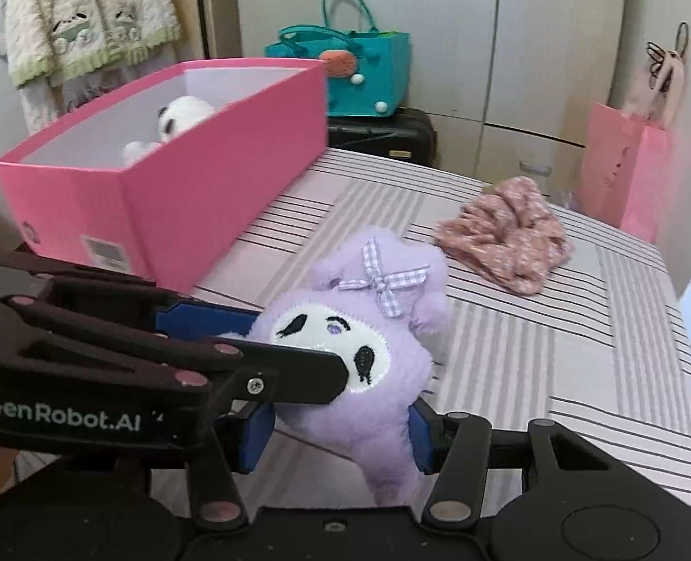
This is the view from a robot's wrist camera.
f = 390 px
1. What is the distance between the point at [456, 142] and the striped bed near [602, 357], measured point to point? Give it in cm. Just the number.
95.4
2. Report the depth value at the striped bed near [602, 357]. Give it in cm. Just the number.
23.0
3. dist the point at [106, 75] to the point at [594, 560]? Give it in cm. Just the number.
166.6
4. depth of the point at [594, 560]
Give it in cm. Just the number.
3.5
